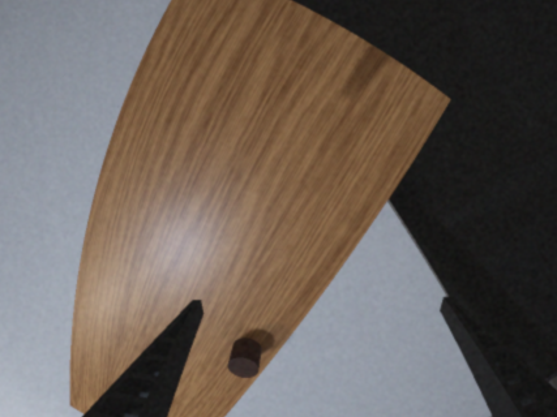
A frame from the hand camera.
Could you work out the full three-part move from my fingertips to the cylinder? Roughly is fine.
left: 0.07m, down: 0.15m and forward: 0.12m
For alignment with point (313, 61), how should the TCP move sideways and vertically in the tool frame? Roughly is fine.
left: 0.00m and up: 0.11m
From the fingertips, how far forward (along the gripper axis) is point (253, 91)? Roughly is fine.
0.14m
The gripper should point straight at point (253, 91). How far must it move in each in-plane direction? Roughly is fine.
left: 0.05m and up: 0.09m
